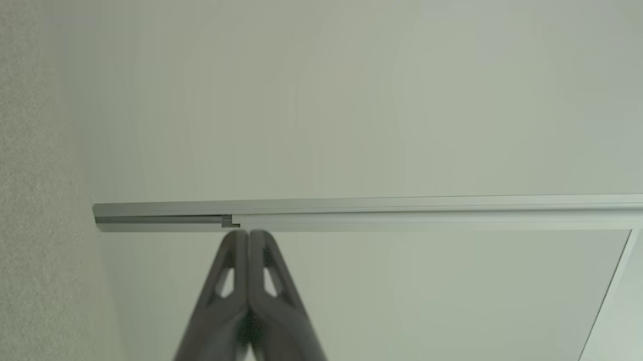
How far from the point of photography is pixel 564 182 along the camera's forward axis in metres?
0.80

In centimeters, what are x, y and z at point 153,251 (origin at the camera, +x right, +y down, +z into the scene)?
(-31.4, 13.3, 74.0)

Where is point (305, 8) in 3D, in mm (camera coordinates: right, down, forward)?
(-24, -247, 621)

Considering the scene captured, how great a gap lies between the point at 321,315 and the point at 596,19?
663 mm

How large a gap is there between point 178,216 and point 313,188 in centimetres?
24.7

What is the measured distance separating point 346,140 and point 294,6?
220 millimetres

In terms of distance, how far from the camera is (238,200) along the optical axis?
2.357 feet

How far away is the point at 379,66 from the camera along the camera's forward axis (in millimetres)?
668

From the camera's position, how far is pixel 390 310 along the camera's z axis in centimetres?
85.9

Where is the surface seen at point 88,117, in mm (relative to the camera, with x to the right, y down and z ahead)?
(-369, -103, 624)

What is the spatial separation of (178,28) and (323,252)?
1.501 ft

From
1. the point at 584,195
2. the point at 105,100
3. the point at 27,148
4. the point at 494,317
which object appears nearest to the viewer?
the point at 27,148

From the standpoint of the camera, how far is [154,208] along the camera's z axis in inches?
27.71

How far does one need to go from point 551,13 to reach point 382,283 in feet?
1.70

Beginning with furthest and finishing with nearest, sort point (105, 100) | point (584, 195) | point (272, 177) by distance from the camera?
point (584, 195) → point (272, 177) → point (105, 100)

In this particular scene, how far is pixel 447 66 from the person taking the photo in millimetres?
683

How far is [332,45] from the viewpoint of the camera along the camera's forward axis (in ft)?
2.12

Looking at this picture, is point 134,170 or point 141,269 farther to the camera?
point 141,269

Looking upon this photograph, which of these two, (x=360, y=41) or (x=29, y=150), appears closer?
(x=29, y=150)

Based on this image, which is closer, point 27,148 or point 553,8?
point 27,148

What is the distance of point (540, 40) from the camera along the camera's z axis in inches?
26.96

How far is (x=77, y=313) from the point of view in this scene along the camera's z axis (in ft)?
1.03

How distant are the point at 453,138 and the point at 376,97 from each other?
150 mm
